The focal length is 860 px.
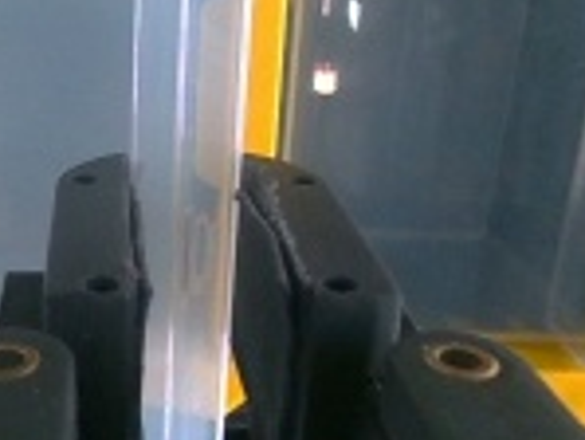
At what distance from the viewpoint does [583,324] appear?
21.3 centimetres

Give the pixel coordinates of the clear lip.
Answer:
(186, 131)

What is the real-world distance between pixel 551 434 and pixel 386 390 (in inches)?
0.51

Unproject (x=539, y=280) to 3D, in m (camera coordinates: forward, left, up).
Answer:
(0.223, -0.058, -0.015)

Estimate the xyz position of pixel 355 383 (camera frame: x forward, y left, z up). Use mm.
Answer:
(82, -5, -15)

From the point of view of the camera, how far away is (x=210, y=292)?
0.10m

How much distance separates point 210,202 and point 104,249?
0.02 m

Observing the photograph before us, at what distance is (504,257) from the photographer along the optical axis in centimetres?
22.7

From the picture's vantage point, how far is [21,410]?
0.06m

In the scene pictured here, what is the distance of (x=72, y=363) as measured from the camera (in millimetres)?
70

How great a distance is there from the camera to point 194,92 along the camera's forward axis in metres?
0.09

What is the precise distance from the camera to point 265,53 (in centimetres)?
18.1

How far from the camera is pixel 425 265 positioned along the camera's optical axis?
0.744ft
